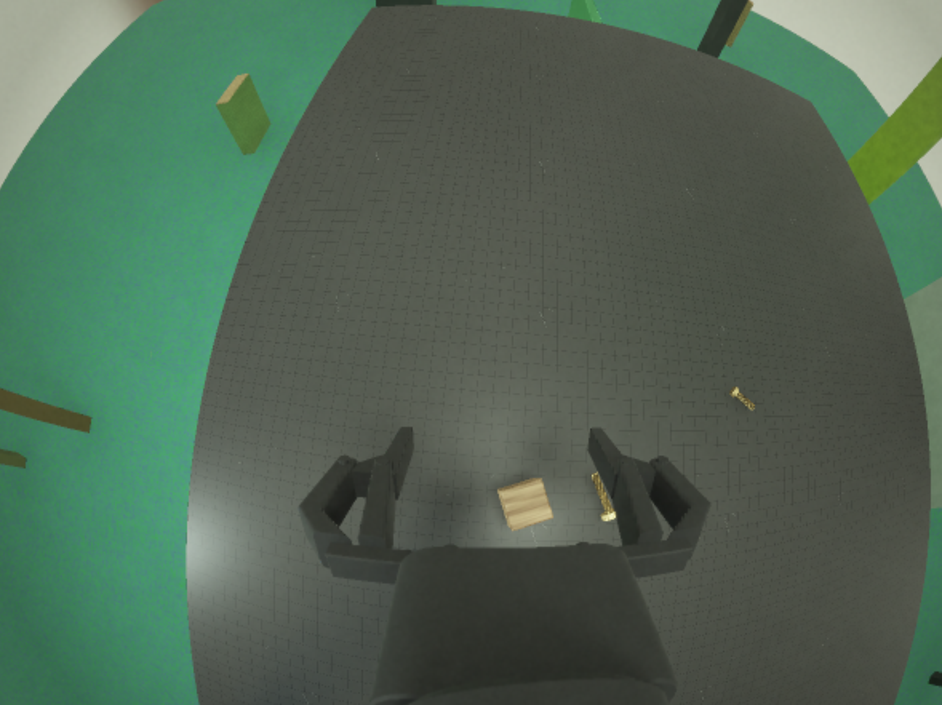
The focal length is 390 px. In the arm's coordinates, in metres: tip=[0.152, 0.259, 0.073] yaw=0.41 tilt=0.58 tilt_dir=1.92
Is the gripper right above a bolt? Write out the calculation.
Bolt: at (603, 499)
Going straight down, the gripper lands at: (487, 452)
Error right in the picture ≈ 0.086 m
Error up in the picture ≈ -0.036 m
Picture right, in the arm's axes = (cos(yaw), sin(yaw)) = (cos(0.41), sin(0.41)) = (0.917, 0.399)
Picture up, in the arm's axes = (-sin(yaw), cos(yaw)) = (-0.399, 0.917)
Move = error right × picture right + error up × picture up = 0.086 × (0.917, 0.399) + (-0.036) × (-0.399, 0.917) = (0.093, 0.001) m
Goal = tip + move = (0.152, 0.259) + (0.093, 0.001) = (0.245, 0.260) m
Length of the move = √(0.093² + 0.001²) = 0.093 m
Lined up (within 0.02 m)? 0.093 ≥ 0.02, so no
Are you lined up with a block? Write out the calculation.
Block: at (525, 504)
Going straight down, the gripper lands at: (487, 452)
Error right in the picture ≈ 0.025 m
Error up in the picture ≈ -0.036 m
Picture right, in the arm's axes = (cos(yaw), sin(yaw)) = (cos(0.41), sin(0.41)) = (0.917, 0.399)
Picture up, in the arm's axes = (-sin(yaw), cos(yaw)) = (-0.399, 0.917)
Move = error right × picture right + error up × picture up = 0.025 × (0.917, 0.399) + (-0.036) × (-0.399, 0.917) = (0.037, -0.023) m
Goal = tip + move = (0.152, 0.259) + (0.037, -0.023) = (0.189, 0.236) m
Length of the move = √(0.037² + (-0.023)²) = 0.044 m
Lined up (within 0.02 m)? 0.044 ≥ 0.02, so no
